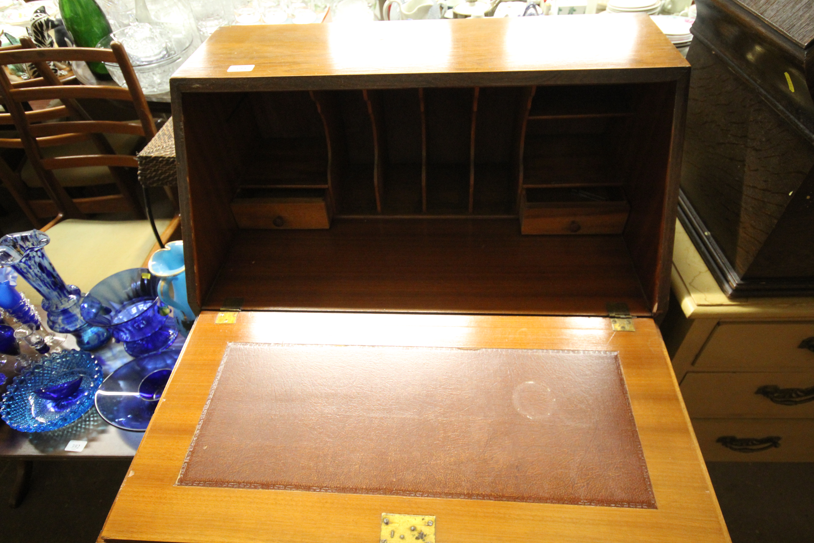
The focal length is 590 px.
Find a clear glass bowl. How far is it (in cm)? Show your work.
Position in the image: (150, 54)
Endpoints: (105, 63), (193, 49)
Size in pixels = sqrt((193 - 105)**2 + (63 - 49)**2) = 89 px
Physical size ~ 24.2 cm
Distance = focal length * physical size / size in pixels = 590 * 24.2 / 89 = 160.4 cm
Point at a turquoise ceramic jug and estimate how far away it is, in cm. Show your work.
Position in the image: (173, 282)
Endpoints: (167, 243), (185, 335)
Size in pixels = sqrt((185 - 167)**2 + (335 - 243)**2) = 94 px
Physical size ~ 16.9 cm
Distance = focal length * physical size / size in pixels = 590 * 16.9 / 94 = 106.1 cm
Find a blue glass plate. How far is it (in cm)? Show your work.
Position in the image: (135, 390)
Endpoints: (107, 421), (173, 348)
Size in pixels = sqrt((173 - 107)**2 + (421 - 348)**2) = 98 px
Physical size ~ 17.5 cm
Distance = focal length * physical size / size in pixels = 590 * 17.5 / 98 = 105.4 cm
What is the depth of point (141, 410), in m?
1.023
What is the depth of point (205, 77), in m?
0.816
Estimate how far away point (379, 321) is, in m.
0.896
